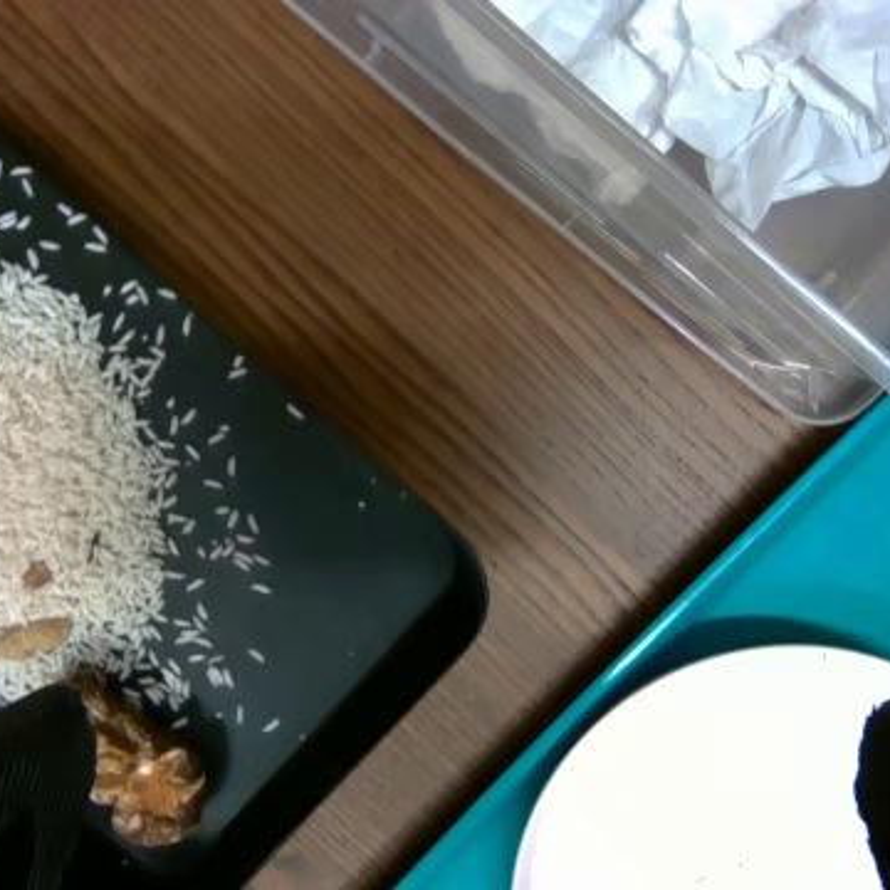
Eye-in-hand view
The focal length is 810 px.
Question: How far must the end effector travel sideways and vertically to aim directly at the smaller plate near (x=700, y=794)? Answer in a sentence.
Answer: Aiming the tool tip at the smaller plate near (x=700, y=794) without moving forward requires 8cm right and 17cm down.

Question: How much should the claw move across and up or down to aim at the white tissue near (x=782, y=82)? Answer in a sentence.
Answer: The horizontal and vertical correction to target the white tissue near (x=782, y=82) is 9cm right and 7cm up.

Question: How far in the gripper's pointing direction does the white tissue near (x=782, y=82) lie beyond the fingertips? Answer in a sentence.
Answer: Along the gripper's pointing direction, the white tissue near (x=782, y=82) lies ahead of the fingertips by 18cm.

Question: What is the projected distance from the fingertips to the smaller plate near (x=700, y=794) along the approach direction? Answer in a sentence.
Answer: The approach-axis offset between the TCP and the smaller plate near (x=700, y=794) is 13cm.

